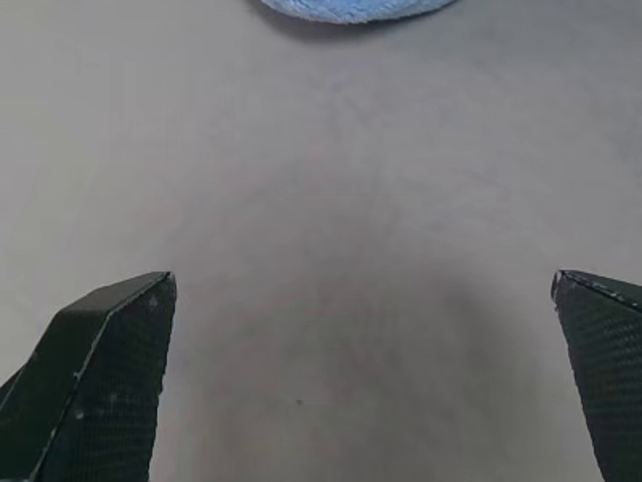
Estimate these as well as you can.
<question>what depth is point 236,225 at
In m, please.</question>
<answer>Roughly 0.19m.</answer>
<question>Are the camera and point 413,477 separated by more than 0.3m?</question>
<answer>no</answer>
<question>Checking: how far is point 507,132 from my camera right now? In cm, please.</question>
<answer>I'd say 20cm.</answer>
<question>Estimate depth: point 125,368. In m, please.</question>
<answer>The depth is 0.08m.</answer>
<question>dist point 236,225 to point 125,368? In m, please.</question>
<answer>Looks like 0.11m.</answer>
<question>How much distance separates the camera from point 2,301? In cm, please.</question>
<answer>I'd say 17cm.</answer>
